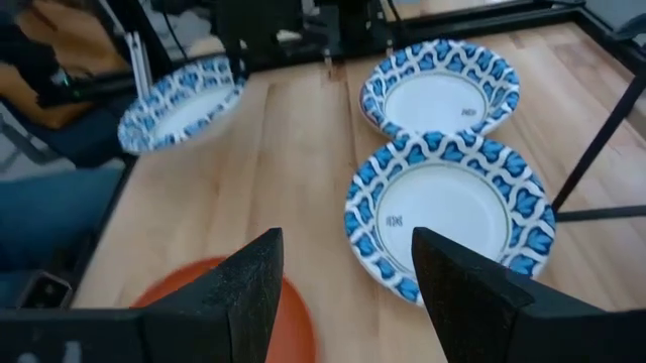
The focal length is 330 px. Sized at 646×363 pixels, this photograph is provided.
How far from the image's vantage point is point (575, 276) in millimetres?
290

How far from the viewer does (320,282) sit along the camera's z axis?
32.5cm

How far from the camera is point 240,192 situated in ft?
1.37

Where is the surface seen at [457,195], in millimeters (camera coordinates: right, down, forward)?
(146, 12, 347)

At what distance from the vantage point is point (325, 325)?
11.72 inches

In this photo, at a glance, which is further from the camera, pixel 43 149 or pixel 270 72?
pixel 43 149

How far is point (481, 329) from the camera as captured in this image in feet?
0.23

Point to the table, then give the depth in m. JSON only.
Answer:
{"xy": [237, 166], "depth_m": 0.450}

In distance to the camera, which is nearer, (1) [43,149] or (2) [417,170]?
(2) [417,170]

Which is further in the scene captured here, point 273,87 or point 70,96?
point 70,96

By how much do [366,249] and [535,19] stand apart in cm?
52.4

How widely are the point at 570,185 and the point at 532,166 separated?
0.09 meters

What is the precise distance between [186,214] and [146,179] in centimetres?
10.5

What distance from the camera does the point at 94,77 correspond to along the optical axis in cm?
65.2

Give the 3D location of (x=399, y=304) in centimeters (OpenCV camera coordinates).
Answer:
(7.2, 11.0, 29.9)

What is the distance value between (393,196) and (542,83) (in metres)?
0.30

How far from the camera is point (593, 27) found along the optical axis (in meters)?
0.50

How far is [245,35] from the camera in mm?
345
